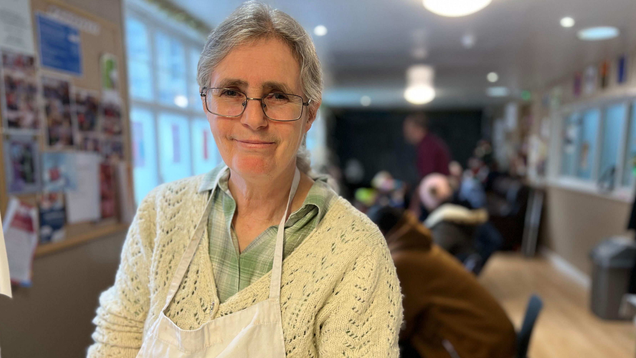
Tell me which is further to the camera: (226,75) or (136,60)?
(136,60)

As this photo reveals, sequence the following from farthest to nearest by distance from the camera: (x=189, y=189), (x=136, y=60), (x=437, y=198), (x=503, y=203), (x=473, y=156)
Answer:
(x=473, y=156)
(x=503, y=203)
(x=437, y=198)
(x=136, y=60)
(x=189, y=189)

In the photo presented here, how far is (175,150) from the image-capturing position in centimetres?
355

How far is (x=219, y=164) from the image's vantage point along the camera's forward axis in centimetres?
110

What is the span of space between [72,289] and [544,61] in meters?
4.78

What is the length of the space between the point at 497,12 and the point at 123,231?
273 cm

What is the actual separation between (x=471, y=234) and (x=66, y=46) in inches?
109

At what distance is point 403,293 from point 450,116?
1182cm

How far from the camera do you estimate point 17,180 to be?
1723mm

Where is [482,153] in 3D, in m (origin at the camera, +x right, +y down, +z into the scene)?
(3.90, -0.61, 10.56)

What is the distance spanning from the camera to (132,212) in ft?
8.21

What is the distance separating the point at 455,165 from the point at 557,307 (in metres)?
6.51

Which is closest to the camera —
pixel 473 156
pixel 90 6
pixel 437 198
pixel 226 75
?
pixel 226 75

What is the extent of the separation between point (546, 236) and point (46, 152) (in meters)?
6.43

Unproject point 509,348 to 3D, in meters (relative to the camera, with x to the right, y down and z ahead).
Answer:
(0.78, 0.69, 1.83)

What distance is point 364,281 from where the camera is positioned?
2.80ft

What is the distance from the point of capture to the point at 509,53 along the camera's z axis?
172 inches

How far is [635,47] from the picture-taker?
397cm

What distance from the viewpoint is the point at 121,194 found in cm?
243

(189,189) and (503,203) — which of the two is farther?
(503,203)

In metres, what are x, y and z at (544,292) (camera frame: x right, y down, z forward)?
(2.38, 1.20, 4.69)

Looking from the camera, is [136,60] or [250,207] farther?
[136,60]

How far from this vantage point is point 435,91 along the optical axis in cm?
802
